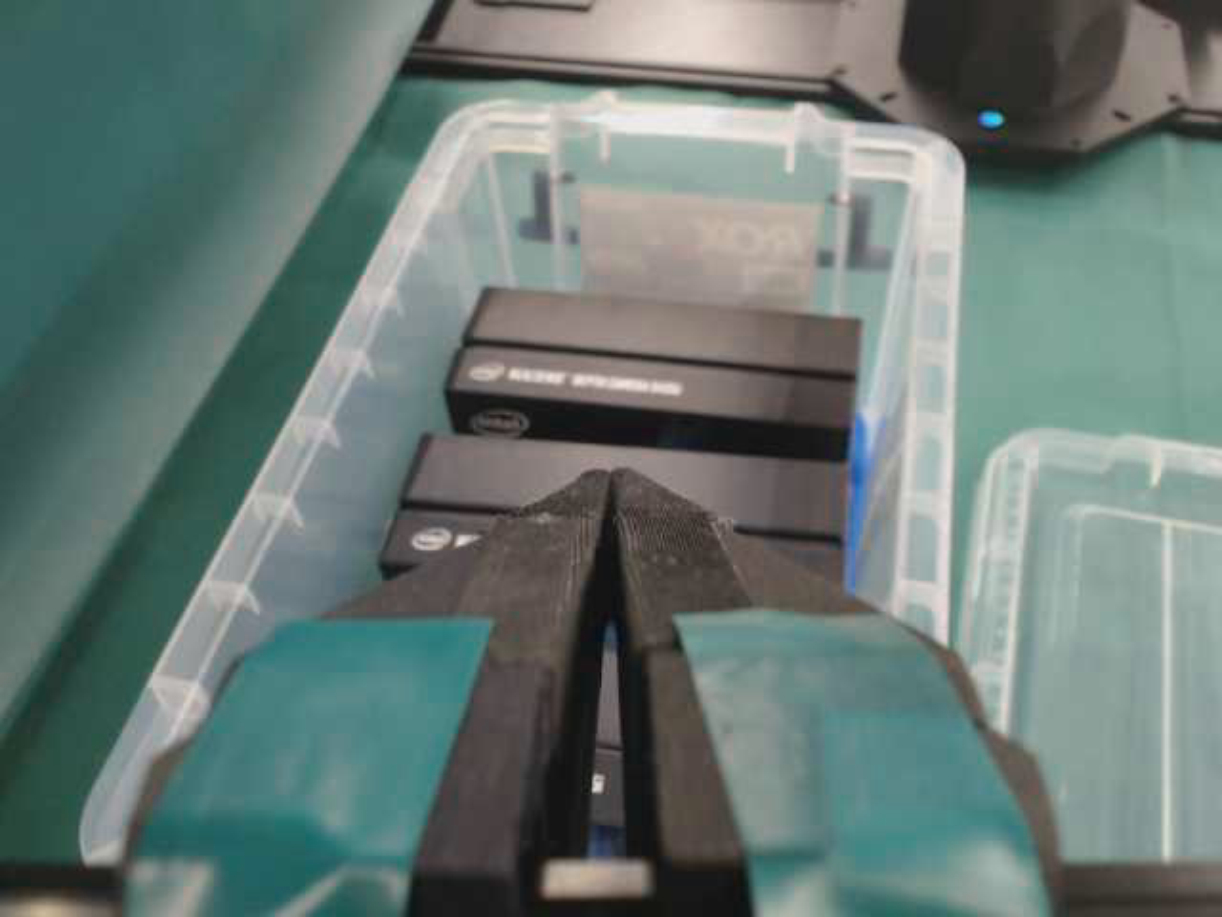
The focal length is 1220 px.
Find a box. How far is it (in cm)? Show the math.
Position in the image: (503, 390)
Opposite edges: (447, 387), (852, 417)
Apparent span = √((852 - 447)² + (417 - 387)²) = 406 px
Actual span ≈ 13.8 cm
Depth = focal length · actual span / apparent span = 1220 · 13.8 / 406 = 41.5 cm
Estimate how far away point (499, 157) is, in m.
0.464
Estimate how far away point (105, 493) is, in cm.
51.8
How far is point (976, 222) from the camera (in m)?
0.641
